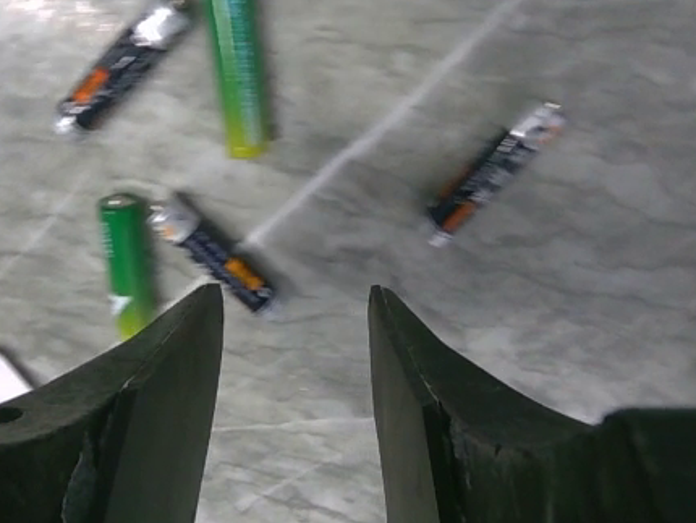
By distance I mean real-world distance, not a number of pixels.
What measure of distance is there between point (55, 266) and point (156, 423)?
10.5 cm

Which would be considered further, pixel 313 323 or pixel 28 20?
pixel 313 323

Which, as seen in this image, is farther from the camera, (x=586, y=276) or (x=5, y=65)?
(x=586, y=276)

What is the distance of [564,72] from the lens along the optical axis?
14.3 centimetres

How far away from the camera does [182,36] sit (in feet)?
0.464

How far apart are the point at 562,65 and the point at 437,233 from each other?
0.160ft

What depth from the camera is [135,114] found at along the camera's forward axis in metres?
0.152

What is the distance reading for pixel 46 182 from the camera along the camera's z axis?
0.163m

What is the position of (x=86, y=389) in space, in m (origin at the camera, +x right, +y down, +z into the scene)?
(-0.035, 0.017, 0.085)

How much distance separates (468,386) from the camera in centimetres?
8.9

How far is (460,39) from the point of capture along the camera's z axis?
0.460 ft

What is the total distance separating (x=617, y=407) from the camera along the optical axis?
19.6 cm

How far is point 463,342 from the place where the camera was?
0.186 metres

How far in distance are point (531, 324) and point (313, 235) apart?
66 millimetres

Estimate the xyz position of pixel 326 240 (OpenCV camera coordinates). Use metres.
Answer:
(-0.006, -0.006, 0.169)

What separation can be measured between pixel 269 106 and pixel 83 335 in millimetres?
95

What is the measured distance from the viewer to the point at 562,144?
0.501 feet

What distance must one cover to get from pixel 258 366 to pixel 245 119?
82 millimetres

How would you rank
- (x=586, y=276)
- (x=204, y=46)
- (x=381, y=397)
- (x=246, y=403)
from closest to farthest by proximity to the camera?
(x=381, y=397) < (x=204, y=46) < (x=586, y=276) < (x=246, y=403)

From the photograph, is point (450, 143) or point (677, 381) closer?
point (450, 143)

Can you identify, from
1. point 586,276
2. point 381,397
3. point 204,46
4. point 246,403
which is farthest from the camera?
point 246,403

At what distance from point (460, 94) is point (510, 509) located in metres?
0.113

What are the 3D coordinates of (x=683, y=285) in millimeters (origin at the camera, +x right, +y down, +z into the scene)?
(89, 6, 172)
